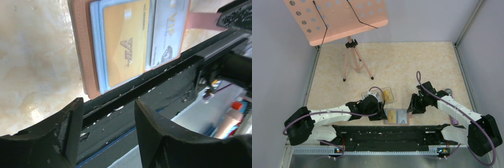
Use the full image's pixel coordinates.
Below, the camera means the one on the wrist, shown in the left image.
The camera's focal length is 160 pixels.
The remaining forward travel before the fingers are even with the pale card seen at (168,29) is 9.6 cm.
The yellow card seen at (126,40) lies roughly 6.7 cm from the fingertips.
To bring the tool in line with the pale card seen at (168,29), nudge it right.
